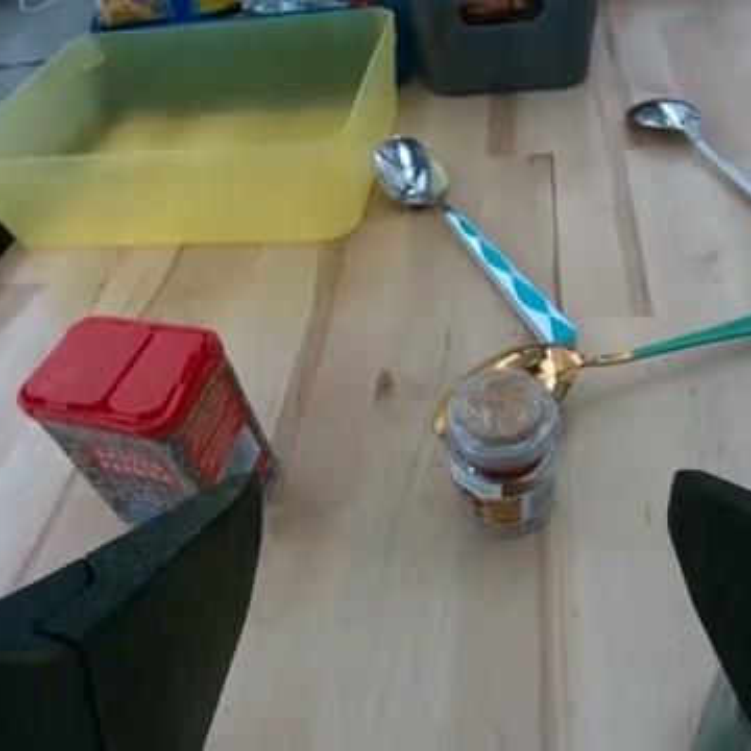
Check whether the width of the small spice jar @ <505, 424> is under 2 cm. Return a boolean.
False
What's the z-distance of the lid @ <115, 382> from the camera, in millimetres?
228 mm.
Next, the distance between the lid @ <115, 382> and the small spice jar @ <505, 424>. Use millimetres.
132 mm.
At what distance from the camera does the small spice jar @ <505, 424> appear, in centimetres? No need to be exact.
23 cm.
